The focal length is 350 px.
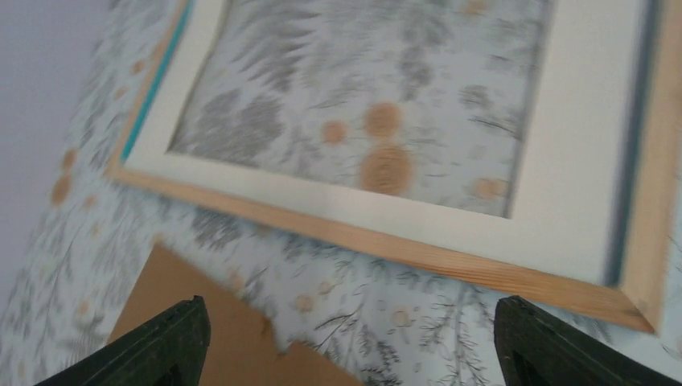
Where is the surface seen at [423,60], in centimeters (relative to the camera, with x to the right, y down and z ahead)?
(5.9, -9.6, 25.5)

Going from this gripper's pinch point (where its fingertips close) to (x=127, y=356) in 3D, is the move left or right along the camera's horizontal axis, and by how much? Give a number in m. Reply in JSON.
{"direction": "left", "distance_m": 0.042}

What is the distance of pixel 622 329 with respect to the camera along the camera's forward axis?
0.539 ft

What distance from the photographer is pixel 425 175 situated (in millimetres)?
229

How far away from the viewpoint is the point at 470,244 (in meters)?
0.198

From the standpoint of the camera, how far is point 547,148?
0.664 ft

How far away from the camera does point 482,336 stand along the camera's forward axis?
0.189m

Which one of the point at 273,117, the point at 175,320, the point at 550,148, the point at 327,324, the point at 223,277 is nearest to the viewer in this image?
the point at 175,320

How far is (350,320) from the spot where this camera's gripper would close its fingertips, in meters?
0.135

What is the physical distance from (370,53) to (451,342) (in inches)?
8.50

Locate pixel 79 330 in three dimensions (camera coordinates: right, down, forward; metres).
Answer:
(-0.250, 0.131, 0.327)

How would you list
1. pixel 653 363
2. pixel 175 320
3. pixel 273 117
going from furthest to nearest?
1. pixel 273 117
2. pixel 653 363
3. pixel 175 320

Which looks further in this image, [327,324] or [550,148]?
[327,324]

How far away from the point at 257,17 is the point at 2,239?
424 mm

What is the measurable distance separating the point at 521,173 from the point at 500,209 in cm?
2.5

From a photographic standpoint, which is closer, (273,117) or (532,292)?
(532,292)

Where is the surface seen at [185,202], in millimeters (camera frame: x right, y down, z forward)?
(-143, 9, 316)

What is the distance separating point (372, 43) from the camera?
0.280 m

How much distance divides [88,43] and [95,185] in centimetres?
23.3

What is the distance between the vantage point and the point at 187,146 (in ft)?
1.103

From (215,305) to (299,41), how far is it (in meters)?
0.237

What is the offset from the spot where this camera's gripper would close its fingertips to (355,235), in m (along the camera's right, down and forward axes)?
(0.006, -0.008, 0.122)

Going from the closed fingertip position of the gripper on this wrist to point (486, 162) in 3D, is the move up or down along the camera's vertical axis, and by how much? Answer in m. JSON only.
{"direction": "up", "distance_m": 0.052}

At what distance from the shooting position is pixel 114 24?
481 millimetres

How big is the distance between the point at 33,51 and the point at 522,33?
548 millimetres

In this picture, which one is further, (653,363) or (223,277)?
(223,277)

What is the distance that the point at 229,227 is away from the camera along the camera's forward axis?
0.938 feet
